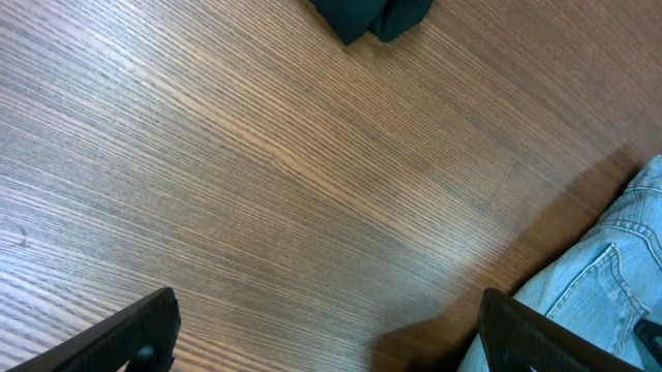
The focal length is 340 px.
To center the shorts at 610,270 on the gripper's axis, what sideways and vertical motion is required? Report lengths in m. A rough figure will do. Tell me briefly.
Shift 0.23m to the right and 0.11m down.
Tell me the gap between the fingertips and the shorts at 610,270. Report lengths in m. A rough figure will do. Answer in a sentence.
From the end effector fingertips to the shorts at 610,270 it is 0.30m.
